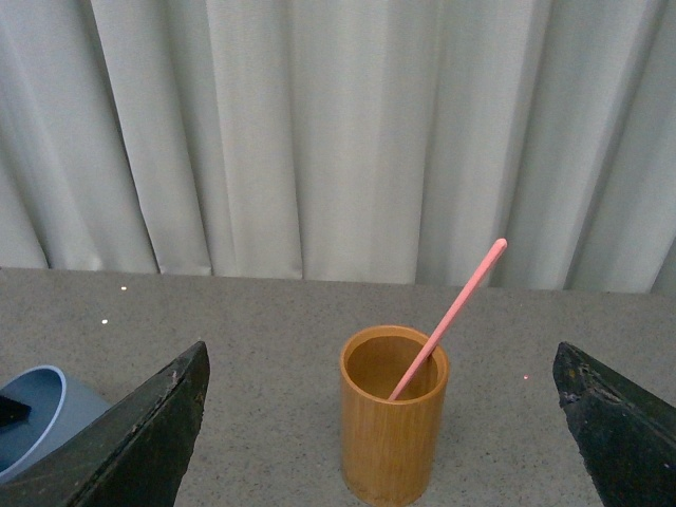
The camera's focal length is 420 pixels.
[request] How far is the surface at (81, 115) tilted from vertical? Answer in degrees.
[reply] 0
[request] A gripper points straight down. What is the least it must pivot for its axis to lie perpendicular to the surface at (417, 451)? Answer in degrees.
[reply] 90
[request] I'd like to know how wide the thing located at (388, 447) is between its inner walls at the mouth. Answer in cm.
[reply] 7.7
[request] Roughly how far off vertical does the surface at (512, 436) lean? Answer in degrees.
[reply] 90
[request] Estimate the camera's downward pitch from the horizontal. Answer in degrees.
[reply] 30
